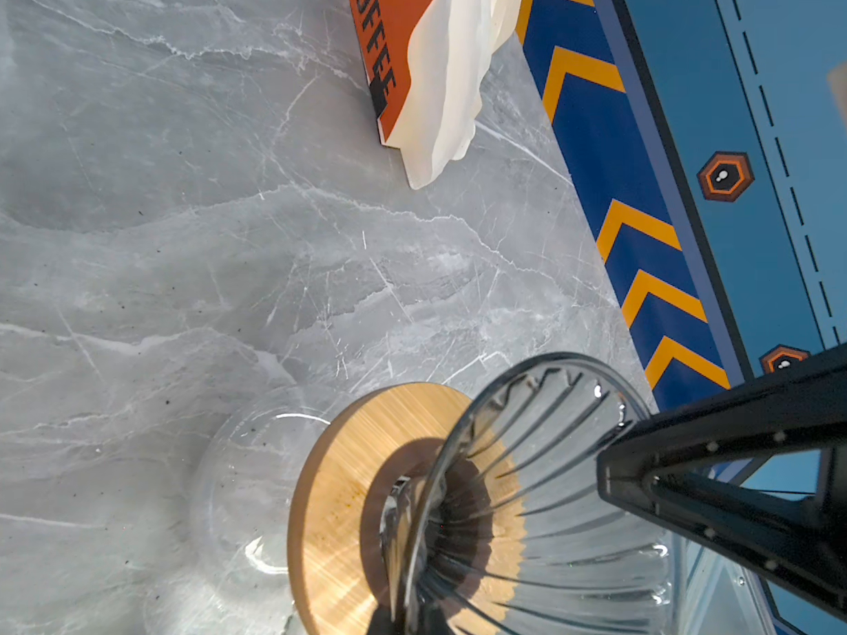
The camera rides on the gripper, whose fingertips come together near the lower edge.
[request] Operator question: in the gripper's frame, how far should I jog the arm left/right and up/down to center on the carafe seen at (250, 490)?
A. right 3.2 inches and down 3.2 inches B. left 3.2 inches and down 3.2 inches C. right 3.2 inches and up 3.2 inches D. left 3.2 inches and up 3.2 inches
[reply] B.
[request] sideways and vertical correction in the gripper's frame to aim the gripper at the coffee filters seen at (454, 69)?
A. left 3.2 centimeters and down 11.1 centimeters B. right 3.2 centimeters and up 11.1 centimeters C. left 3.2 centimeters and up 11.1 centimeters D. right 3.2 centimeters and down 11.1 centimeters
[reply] B.
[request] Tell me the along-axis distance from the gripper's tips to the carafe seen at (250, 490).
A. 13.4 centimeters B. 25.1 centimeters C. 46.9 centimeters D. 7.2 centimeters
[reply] A.
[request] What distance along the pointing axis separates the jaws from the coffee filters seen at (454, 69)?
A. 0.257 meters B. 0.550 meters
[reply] A.
